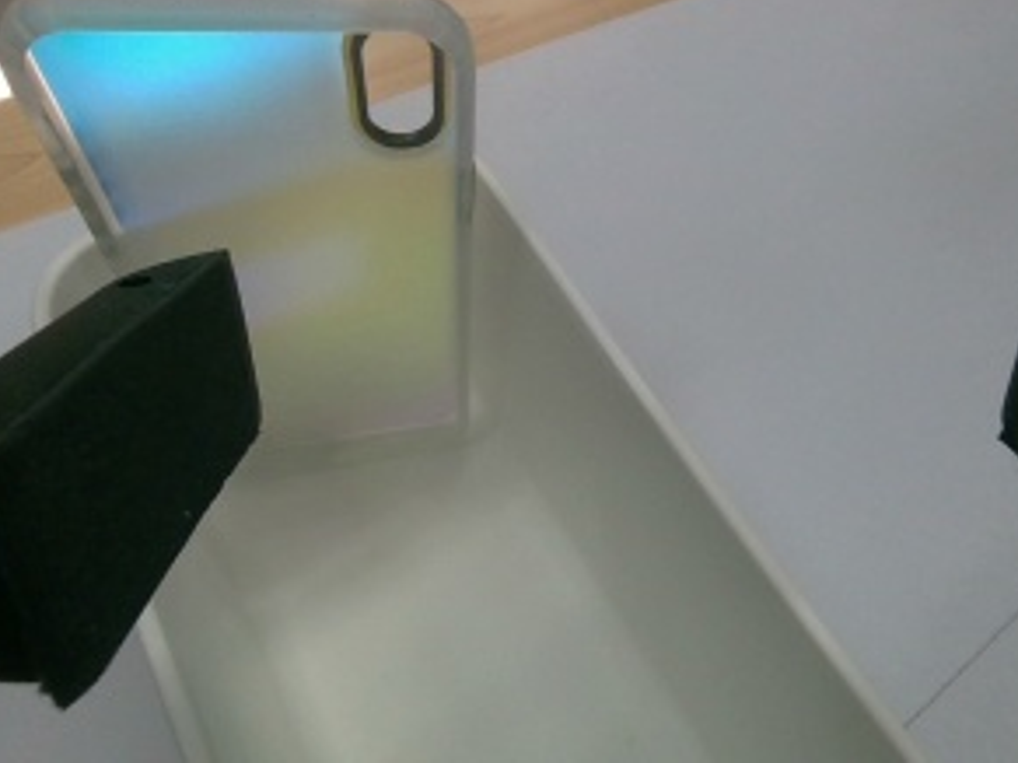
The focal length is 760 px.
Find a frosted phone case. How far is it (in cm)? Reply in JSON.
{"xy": [187, 85], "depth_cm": 12.9}
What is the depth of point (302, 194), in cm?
15.5
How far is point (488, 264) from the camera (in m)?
0.193
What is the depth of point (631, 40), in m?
0.368
